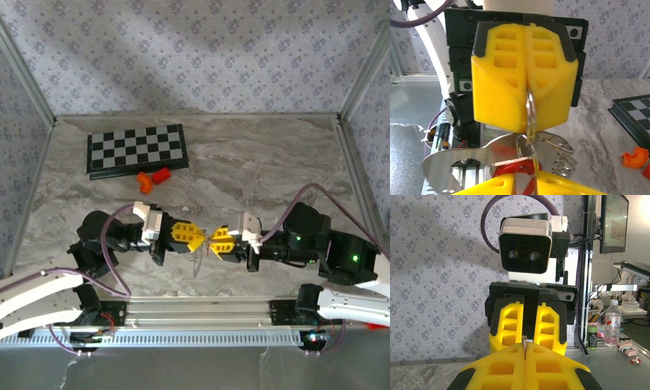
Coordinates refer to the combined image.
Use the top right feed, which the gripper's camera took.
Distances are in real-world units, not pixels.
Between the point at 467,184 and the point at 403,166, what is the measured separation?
0.521 feet

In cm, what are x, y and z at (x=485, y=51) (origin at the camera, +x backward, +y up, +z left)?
(-9.7, 2.2, 1.6)

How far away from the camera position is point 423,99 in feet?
2.113

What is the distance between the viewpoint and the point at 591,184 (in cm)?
45.7

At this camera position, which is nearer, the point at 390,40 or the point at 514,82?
the point at 514,82

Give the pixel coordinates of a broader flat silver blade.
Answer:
(460, 157)

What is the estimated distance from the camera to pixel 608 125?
61.4 centimetres

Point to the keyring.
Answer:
(531,128)

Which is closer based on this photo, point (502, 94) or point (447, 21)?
point (502, 94)

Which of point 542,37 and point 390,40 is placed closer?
point 542,37

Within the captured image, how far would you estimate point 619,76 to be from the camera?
90.7cm

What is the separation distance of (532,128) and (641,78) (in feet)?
3.054

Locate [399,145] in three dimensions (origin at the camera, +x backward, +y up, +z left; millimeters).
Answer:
(-502, -120, 301)

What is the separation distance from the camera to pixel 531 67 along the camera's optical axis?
9.2cm

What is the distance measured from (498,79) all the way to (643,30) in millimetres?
881

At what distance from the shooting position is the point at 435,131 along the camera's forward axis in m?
0.549

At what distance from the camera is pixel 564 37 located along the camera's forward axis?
0.373 ft

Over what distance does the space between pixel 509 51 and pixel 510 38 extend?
1.9cm

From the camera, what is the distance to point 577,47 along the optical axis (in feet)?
0.515
